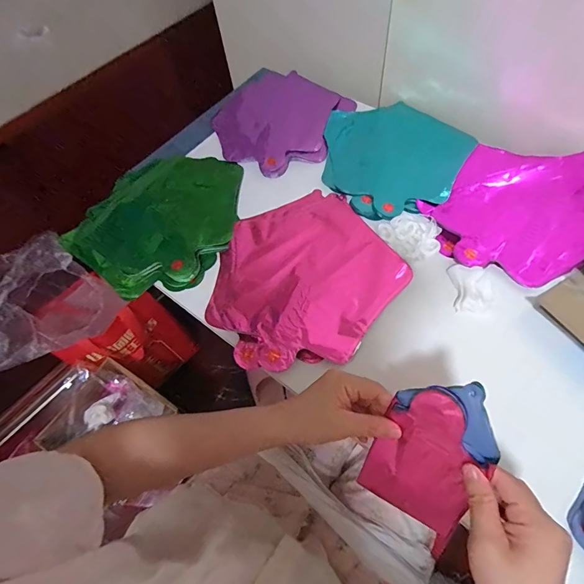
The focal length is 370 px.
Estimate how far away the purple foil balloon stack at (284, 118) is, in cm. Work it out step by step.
Edges: (223, 105), (325, 156)
True span ~ 20.4 cm
Span in pixels = sqrt((325 - 223)**2 + (156 - 105)**2) = 114 px
Distance from the camera = focal length * true span / span in pixels = 370 * 20.4 / 114 = 66.2 cm
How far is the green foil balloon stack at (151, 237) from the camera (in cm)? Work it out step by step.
Edges: (112, 289), (239, 165)
True span ~ 27.0 cm
Span in pixels = sqrt((239 - 112)**2 + (289 - 165)**2) = 177 px
Distance from the camera = focal length * true span / span in pixels = 370 * 27.0 / 177 = 56.4 cm
